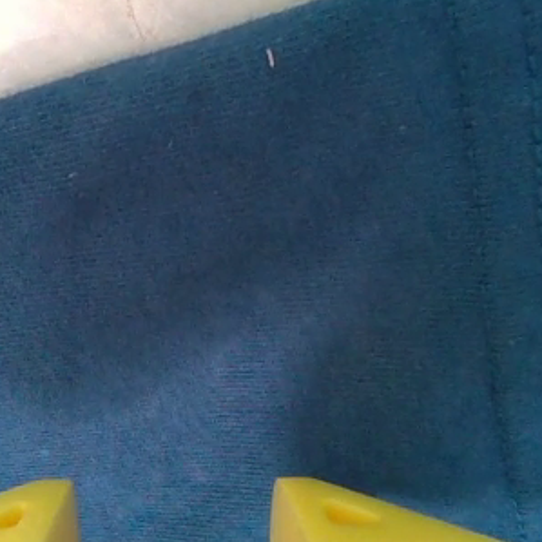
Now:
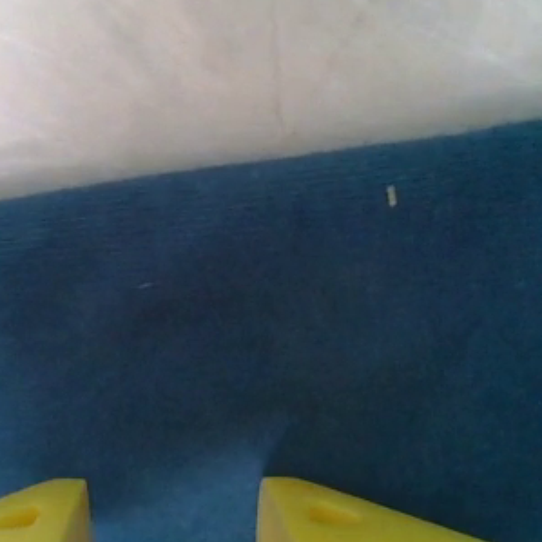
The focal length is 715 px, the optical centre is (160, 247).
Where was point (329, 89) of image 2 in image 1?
out of view
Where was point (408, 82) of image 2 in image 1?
out of view
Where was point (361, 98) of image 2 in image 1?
out of view
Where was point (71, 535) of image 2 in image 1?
on the gripper
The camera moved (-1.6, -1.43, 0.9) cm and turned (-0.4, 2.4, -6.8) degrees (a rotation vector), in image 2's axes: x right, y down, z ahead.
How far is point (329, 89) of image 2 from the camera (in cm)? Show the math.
Same point in image 1: out of view, so can't triangulate
Depth ≈ 7.3 cm
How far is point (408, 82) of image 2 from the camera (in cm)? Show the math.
Same point in image 1: out of view, so can't triangulate
Depth ≈ 7.1 cm
